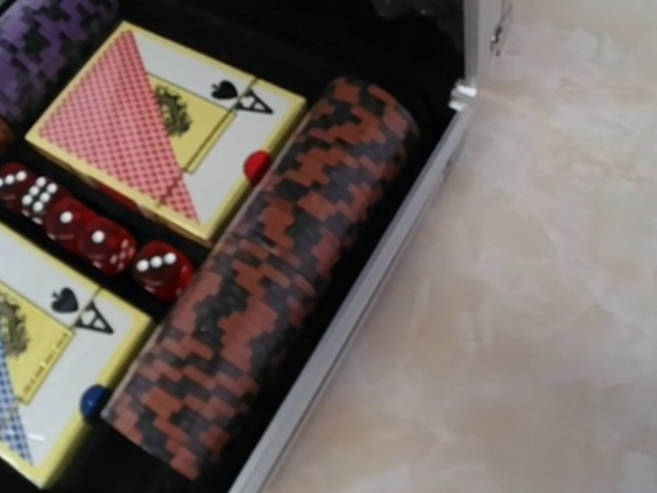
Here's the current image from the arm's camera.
**How far is the surface at (62, 475) to the surface at (361, 351)?**
107 millimeters

**Between the surface at (62, 475) and the surface at (361, 351), which is further from where the shot was taken?**
the surface at (361, 351)

**depth of the surface at (150, 288)**
239 millimeters

**For my depth test, please say which of the surface at (643, 99) and the surface at (431, 114) is the farther object.**
the surface at (643, 99)

**For this image, determine the depth of the surface at (649, 198).**
258 millimeters

**How far away from the viewer does the surface at (88, 18) sit?**
272 millimeters

**what's the real distance the surface at (649, 198) to the surface at (150, 288)**
190 millimeters

